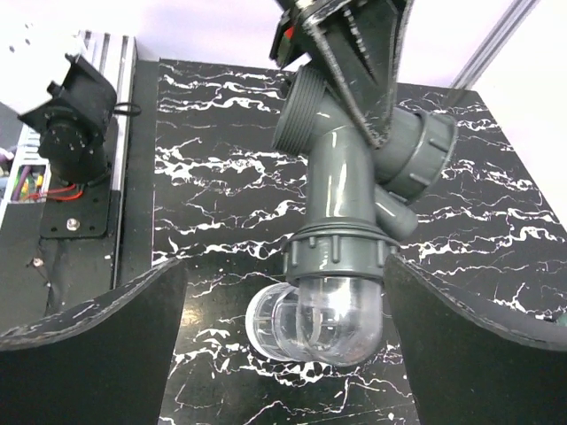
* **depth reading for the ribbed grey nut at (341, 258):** 7.1 in.
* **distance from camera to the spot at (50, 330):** 2.9 in.
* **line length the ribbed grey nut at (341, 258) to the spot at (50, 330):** 5.2 in.
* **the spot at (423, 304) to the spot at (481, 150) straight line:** 27.5 in.
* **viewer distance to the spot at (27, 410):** 2.5 in.
